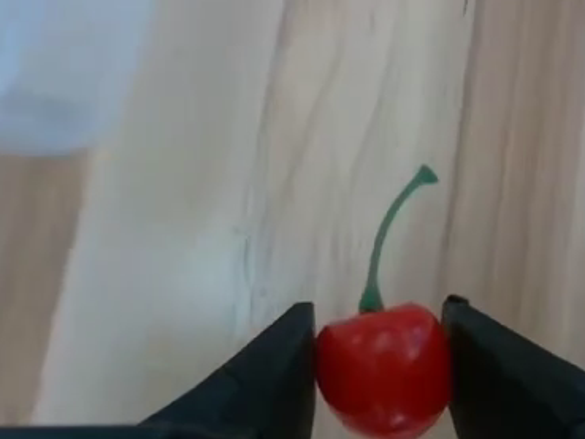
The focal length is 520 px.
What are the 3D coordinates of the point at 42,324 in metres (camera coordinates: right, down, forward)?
(-0.066, 0.028, 0.139)

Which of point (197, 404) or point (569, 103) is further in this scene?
point (569, 103)

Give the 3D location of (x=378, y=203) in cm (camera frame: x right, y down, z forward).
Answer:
(2.3, -0.4, 13.7)

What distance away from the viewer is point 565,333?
0.13 meters

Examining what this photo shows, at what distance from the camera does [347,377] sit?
0.09m

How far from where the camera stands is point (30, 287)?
141 millimetres

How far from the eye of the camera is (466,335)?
0.09 meters

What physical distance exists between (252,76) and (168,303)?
6.6 cm

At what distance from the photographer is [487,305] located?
0.13 m

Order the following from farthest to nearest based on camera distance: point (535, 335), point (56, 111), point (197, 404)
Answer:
point (56, 111)
point (535, 335)
point (197, 404)

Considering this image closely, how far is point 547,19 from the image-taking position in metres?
0.14

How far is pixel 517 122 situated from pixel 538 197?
21 mm

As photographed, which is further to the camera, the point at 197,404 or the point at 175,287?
the point at 175,287

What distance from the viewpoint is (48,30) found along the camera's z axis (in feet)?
0.50

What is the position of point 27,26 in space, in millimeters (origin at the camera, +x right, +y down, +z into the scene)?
(-75, -55, 153)

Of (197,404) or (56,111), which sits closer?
(197,404)

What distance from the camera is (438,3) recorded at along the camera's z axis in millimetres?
144

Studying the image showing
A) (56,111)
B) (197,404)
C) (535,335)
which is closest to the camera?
(197,404)

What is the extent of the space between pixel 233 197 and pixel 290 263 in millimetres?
24

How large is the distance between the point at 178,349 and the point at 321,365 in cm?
5.6

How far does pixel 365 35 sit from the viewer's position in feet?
0.47

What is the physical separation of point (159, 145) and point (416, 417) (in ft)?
0.32

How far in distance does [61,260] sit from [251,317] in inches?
2.12
